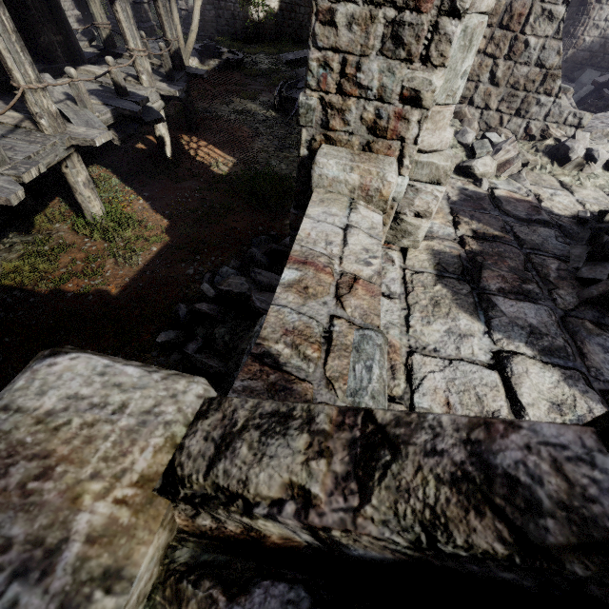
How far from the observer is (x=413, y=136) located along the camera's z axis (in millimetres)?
3223

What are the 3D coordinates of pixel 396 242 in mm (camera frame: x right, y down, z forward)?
(1297, -880, 4301)

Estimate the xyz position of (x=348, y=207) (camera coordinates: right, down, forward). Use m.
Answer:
(0.45, -0.97, 3.07)

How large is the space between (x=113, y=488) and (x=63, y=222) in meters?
9.02

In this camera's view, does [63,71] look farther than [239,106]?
No

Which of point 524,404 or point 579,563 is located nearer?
point 579,563

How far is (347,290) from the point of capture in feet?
7.47

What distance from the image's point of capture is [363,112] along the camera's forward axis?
3152 mm

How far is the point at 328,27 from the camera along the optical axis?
8.99ft

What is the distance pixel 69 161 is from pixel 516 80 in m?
9.80

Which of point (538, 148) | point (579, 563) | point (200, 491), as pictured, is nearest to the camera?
point (579, 563)

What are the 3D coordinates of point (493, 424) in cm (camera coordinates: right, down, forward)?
(32, 20, 52)

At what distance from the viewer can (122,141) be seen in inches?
298

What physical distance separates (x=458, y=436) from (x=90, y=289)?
23.0 ft

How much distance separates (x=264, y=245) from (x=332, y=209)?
4220mm

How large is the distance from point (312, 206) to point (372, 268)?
885 millimetres

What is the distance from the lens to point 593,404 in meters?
2.88

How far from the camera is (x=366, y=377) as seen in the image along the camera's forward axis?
1806mm

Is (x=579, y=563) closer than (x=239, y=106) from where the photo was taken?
Yes

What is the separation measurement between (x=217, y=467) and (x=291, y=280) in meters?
1.64

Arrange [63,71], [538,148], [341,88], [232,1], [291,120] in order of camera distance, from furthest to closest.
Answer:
[232,1] > [291,120] > [63,71] > [538,148] > [341,88]

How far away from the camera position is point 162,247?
22.8 ft

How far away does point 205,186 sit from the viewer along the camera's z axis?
8.96m
